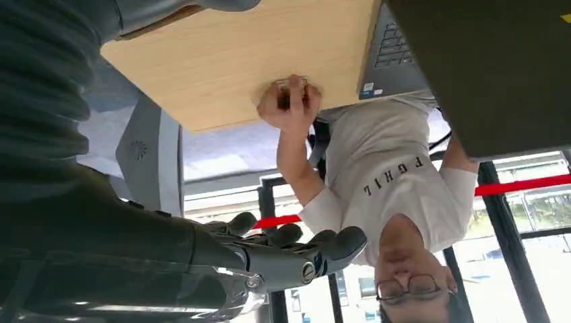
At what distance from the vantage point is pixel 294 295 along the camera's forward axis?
298.8cm

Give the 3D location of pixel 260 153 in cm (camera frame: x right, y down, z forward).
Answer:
(-23.1, -9.5, 269.3)

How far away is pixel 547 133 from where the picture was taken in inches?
8.12

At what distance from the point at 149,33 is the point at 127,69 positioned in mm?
84

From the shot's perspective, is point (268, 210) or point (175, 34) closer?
point (175, 34)

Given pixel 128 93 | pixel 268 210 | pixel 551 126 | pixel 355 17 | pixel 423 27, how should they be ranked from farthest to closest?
pixel 268 210, pixel 128 93, pixel 355 17, pixel 423 27, pixel 551 126

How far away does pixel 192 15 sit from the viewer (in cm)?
34.6

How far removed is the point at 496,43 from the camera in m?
0.265

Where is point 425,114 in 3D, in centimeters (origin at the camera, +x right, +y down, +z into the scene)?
(46.2, -16.6, 95.8)

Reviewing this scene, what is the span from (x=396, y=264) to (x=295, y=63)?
0.532 metres

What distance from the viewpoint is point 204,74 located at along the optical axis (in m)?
0.458

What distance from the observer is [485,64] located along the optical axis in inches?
10.05

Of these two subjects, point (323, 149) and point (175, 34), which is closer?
point (175, 34)

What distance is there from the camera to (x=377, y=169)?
33.99 inches

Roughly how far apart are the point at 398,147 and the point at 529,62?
2.159ft

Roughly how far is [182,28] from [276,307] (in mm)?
2959

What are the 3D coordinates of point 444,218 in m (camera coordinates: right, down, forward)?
(0.450, 0.155, 0.825)

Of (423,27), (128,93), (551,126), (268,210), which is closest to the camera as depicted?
(551,126)

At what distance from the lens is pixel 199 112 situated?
0.567 meters

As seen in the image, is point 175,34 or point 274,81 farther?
point 274,81

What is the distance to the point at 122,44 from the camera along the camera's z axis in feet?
1.227

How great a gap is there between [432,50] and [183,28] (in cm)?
29.0
